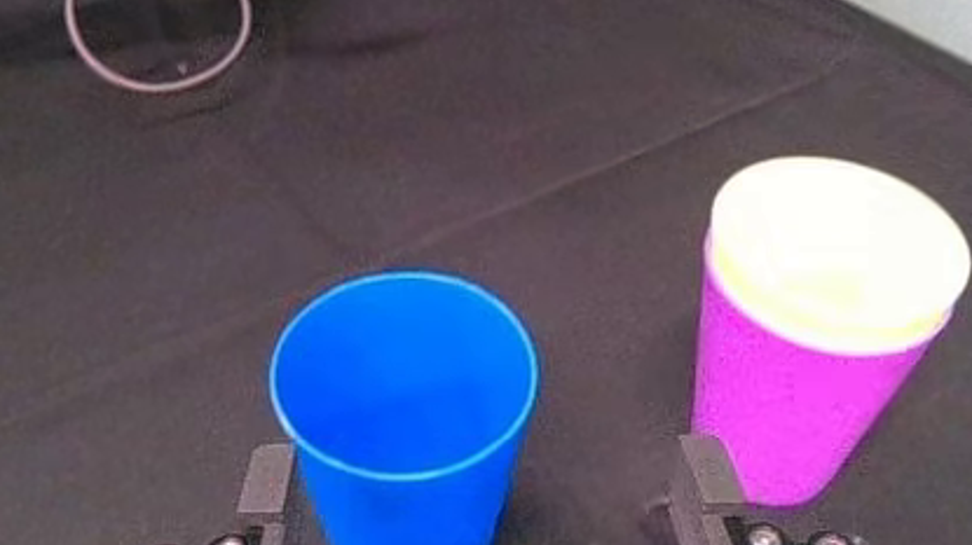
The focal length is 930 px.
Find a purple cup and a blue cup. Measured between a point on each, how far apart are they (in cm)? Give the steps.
Purple cup: at (816, 401), depth ≈ 23.7 cm
Blue cup: at (401, 436), depth ≈ 27.8 cm
Offset in the image plane ≈ 11.0 cm
Depth offset = 27.8 - 23.7 = 4.1 cm
Straight-line distance = √(offset in the image plane² + depth offset²) = √(11.0² + 4.1²) = 11.7 cm
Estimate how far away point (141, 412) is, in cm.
31.1
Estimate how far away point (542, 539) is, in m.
0.274
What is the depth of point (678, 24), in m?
0.515
